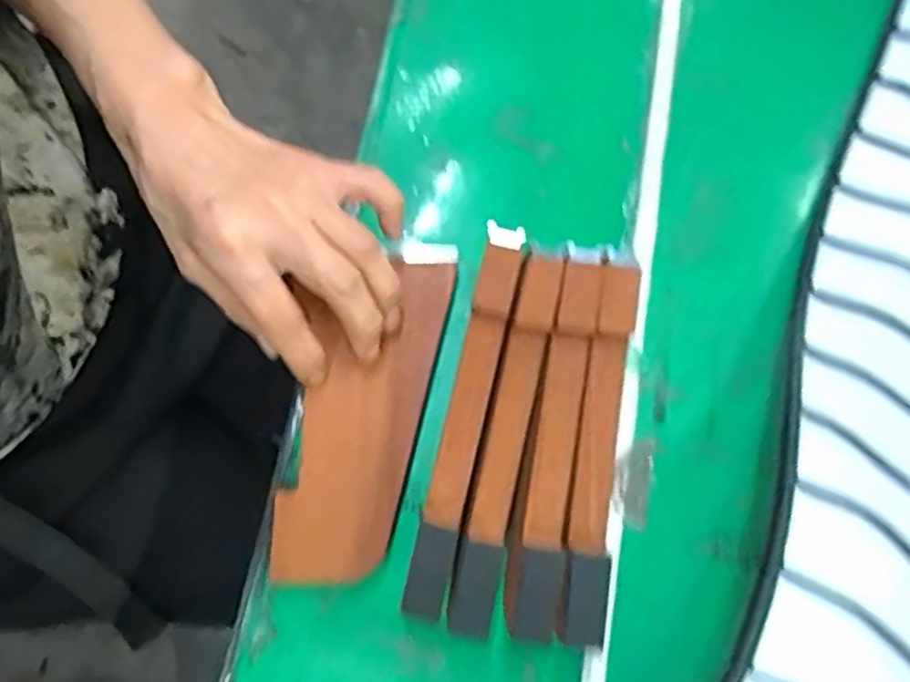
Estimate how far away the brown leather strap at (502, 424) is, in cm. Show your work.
Opposite edges: (548, 255), (465, 634)
Real size ≈ 15.0 cm
Size in pixels = √((548 - 465)² + (634 - 255)²) = 388 px
Focal length ≈ 690 px
Distance from the camera = focal length · real size / size in pixels = 690 · 15.0 / 388 = 26.7 cm
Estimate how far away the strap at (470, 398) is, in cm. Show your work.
Opposite edges: (509, 229), (419, 617)
Real size ≈ 15.6 cm
Size in pixels = √((509 - 419)² + (617 - 229)²) = 398 px
Distance from the camera = focal length · real size / size in pixels = 690 · 15.6 / 398 = 27.0 cm
